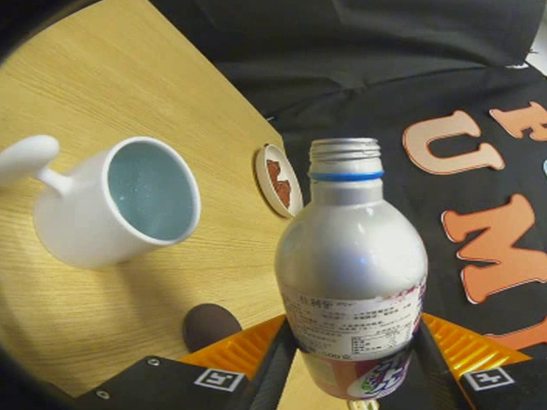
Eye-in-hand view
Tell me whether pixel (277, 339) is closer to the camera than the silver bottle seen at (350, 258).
nope
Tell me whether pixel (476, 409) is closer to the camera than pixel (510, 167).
yep
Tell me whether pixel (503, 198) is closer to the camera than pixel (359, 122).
yep
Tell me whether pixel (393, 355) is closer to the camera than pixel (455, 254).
yep
